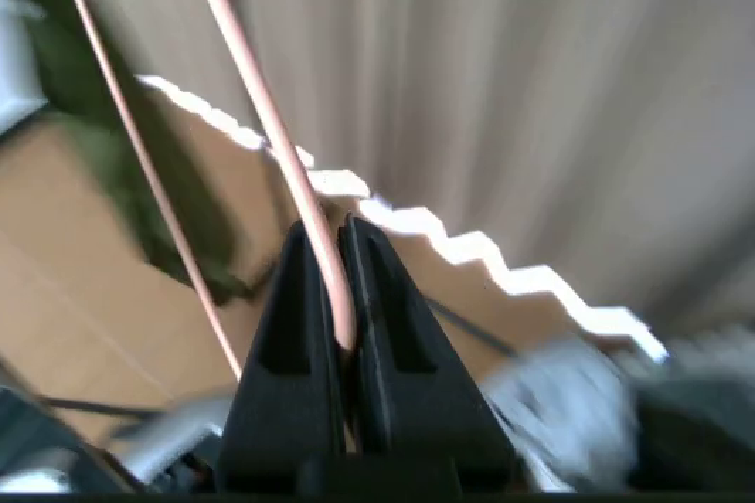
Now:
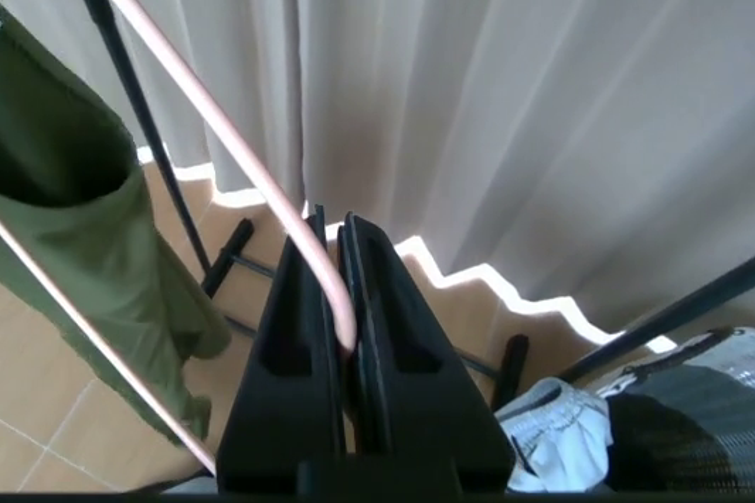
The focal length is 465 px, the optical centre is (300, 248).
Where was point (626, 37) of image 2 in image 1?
[680, 27]
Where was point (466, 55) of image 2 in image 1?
[528, 46]
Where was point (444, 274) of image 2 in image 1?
[508, 268]
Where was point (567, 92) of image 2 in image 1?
[624, 83]
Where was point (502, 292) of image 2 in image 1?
[561, 295]
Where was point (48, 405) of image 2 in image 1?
[133, 330]
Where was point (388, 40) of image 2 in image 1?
[456, 30]
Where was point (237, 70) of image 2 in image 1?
[325, 57]
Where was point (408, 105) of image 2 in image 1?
[472, 92]
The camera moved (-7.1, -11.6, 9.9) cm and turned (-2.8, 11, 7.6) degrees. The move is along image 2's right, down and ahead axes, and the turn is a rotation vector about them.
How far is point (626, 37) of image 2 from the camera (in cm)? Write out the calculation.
Same point in image 1: (680, 27)
Lens distortion: small
With the camera's turn undone = (680, 27) rotated by (2.8, -11, -7.6) degrees = (528, -12)
Parallax in x = 528 - 626 = -98 px
Pixels from centre = 528 - 300 = 228 px
Depth = (focal length × move right - pixels from centre × move ahead) / parallax = (465 × (-7.1) - 228 × 9.9) / (-98) = (-3301.5 - 2257.2) / (-98) = -5558.7 / (-98) = 56.7 cm
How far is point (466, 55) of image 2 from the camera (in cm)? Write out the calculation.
Same point in image 1: (528, 46)
Lens distortion: small
With the camera's turn undone = (528, 46) rotated by (2.8, -11, -7.6) degrees = (402, 11)
Parallax in x = 402 - 466 = -64 px
Pixels from centre = 402 - 300 = 102 px
Depth = (focal length × move right - pixels from centre × move ahead) / parallax = (465 × (-7.1) - 102 × 9.9) / (-64) = (-3301.5 - 1009.8) / (-64) = -4311.3 / (-64) = 67.4 cm
